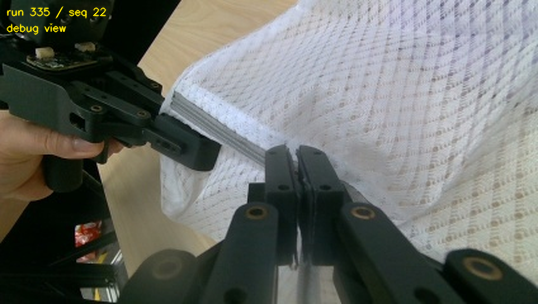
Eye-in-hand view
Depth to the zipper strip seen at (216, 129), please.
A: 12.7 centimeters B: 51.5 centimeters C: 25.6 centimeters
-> A: 12.7 centimeters
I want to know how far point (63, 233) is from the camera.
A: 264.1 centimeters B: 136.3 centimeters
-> B: 136.3 centimeters
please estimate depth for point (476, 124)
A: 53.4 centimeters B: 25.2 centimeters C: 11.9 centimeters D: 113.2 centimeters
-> C: 11.9 centimeters
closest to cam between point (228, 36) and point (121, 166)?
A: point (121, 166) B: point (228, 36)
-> B: point (228, 36)
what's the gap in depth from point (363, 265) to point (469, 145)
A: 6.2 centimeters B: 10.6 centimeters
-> A: 6.2 centimeters
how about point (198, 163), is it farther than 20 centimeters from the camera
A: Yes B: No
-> B: No
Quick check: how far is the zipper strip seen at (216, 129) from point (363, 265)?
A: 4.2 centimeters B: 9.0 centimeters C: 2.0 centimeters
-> B: 9.0 centimeters
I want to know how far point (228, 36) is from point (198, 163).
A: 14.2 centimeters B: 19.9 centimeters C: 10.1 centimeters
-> B: 19.9 centimeters
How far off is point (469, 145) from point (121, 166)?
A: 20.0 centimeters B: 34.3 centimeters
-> B: 34.3 centimeters
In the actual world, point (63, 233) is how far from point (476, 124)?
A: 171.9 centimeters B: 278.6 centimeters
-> A: 171.9 centimeters
